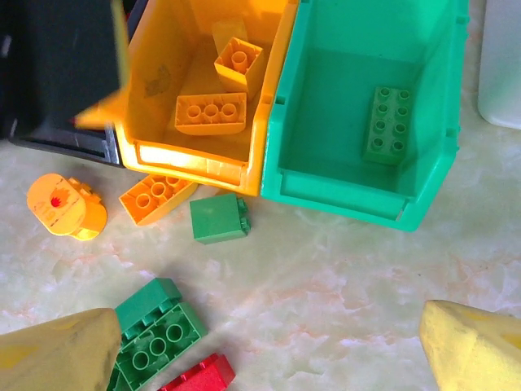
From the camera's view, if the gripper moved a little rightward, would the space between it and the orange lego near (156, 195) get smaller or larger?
larger
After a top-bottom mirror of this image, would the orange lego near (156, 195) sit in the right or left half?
left
